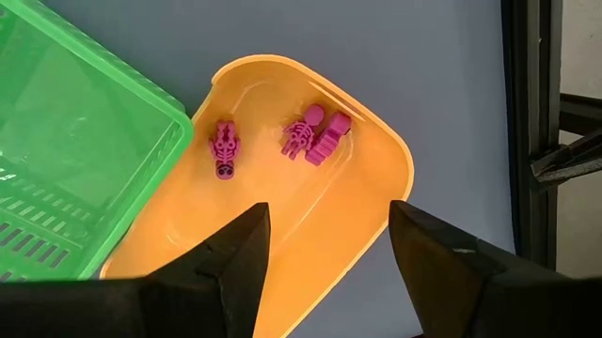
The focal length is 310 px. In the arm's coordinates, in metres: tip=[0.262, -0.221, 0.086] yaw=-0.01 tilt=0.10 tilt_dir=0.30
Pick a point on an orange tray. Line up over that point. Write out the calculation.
Orange tray: at (329, 198)
Going straight down, the gripper lands at: (305, 156)
Gap right in the image ≈ 0.016 m
Gap up in the image ≈ -0.030 m
Image right, in the arm's axes = (cos(yaw), sin(yaw)) = (cos(-0.01), sin(-0.01)) = (1.000, -0.010)
Image up, in the arm's axes = (-sin(yaw), cos(yaw)) = (0.010, 1.000)
Move = gap right · image right + gap up · image up = 0.016 · (1.000, -0.010) + (-0.030) · (0.010, 1.000) = (0.016, -0.030) m
Goal = tip + move = (0.262, -0.221) + (0.016, -0.030) = (0.278, -0.251) m
Distance to move = √(0.016² + (-0.030)²) = 0.034 m
Lined up to begin with (within 0.02 m)? 0.034 ≥ 0.02, so no
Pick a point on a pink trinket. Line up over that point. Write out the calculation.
Pink trinket: at (224, 145)
Going straight down, the gripper lands at: (305, 156)
Gap right in the image ≈ -0.046 m
Gap up in the image ≈ 0.009 m
Image right, in the arm's axes = (cos(yaw), sin(yaw)) = (cos(-0.01), sin(-0.01)) = (1.000, -0.010)
Image up, in the arm's axes = (-sin(yaw), cos(yaw)) = (0.010, 1.000)
Move = gap right · image right + gap up · image up = -0.046 · (1.000, -0.010) + 0.009 · (0.010, 1.000) = (-0.046, 0.009) m
Goal = tip + move = (0.262, -0.221) + (-0.046, 0.009) = (0.216, -0.212) m
Distance to move = √((-0.046)² + 0.009²) = 0.047 m
Lined up to begin with (within 0.02 m)? 0.047 ≥ 0.02, so no
